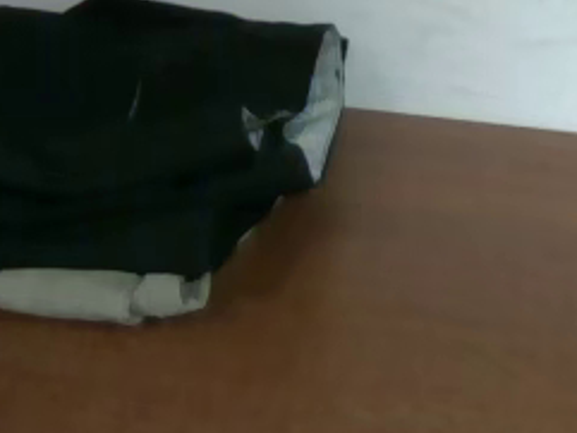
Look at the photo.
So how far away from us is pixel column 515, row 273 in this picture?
roughly 0.432 m

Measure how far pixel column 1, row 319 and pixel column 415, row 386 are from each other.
roughly 0.207 m

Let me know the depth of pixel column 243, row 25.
roughly 0.603 m

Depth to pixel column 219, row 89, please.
roughly 0.535 m

